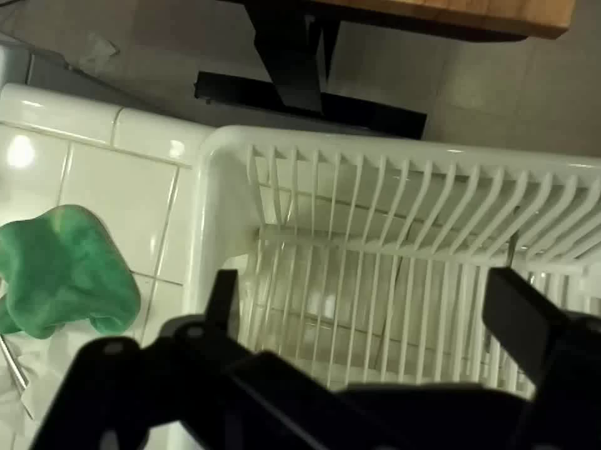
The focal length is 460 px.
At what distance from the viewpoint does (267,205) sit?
0.389 metres

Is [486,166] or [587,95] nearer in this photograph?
[486,166]

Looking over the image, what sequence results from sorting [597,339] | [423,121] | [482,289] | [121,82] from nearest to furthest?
[597,339] → [482,289] → [423,121] → [121,82]

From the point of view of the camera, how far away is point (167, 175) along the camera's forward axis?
43.2 cm

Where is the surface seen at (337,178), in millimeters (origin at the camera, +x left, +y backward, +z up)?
(-26, -329, 33)

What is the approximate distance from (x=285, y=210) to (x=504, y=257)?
8.00 inches

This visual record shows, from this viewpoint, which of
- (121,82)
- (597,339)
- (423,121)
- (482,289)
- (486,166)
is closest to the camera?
(597,339)

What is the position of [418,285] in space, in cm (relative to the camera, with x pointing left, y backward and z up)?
(-11.0, -43.7, -5.7)

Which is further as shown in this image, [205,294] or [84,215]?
[84,215]

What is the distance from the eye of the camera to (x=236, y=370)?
9.3 cm

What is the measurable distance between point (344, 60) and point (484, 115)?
407 millimetres

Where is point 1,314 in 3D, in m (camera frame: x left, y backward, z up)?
(0.284, -0.423, -0.085)

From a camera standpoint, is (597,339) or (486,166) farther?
(486,166)

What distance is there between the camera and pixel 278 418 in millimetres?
81

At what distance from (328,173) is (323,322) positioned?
0.551ft

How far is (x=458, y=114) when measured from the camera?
1267mm

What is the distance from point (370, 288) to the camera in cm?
43.6

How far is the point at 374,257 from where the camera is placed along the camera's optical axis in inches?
17.22

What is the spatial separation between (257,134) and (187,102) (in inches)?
41.89

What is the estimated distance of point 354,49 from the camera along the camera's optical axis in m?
1.288

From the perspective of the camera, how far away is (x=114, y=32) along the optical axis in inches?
51.40

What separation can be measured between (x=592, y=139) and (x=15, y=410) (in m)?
1.389

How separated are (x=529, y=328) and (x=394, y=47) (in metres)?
1.269
